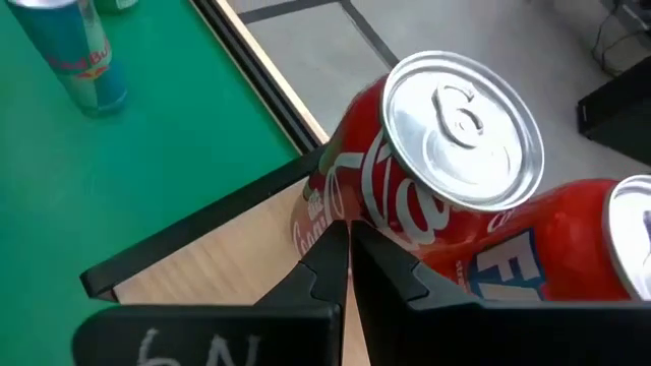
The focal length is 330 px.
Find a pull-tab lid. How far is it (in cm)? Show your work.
Location: (460, 123)
Edges: (387, 82), (539, 180)
Size in the image = √((539 − 387)² + (180 − 82)²) = 181 px
Physical size ≈ 5.5 cm
Depth = focal length × physical size / size in the image = 330 × 5.5 / 181 = 10.0 cm
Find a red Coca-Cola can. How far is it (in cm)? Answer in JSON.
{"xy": [566, 252], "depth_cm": 10.4}
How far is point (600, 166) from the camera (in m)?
1.81
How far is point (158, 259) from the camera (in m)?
0.14
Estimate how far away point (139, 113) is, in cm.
35.7
